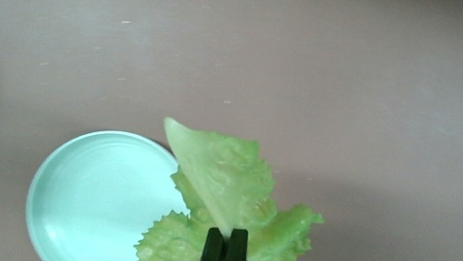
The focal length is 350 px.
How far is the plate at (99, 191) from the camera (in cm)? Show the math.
Physical size ~ 19.6 cm
Edge pixels: (42, 259), (158, 145)
Apparent size = sqrt((158 - 42)**2 + (259 - 145)**2) = 163 px
Distance from the camera = focal length * physical size / apparent size = 350 * 19.6 / 163 = 42.1 cm
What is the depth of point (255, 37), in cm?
43.2
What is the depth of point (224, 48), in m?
0.432
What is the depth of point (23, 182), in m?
0.434
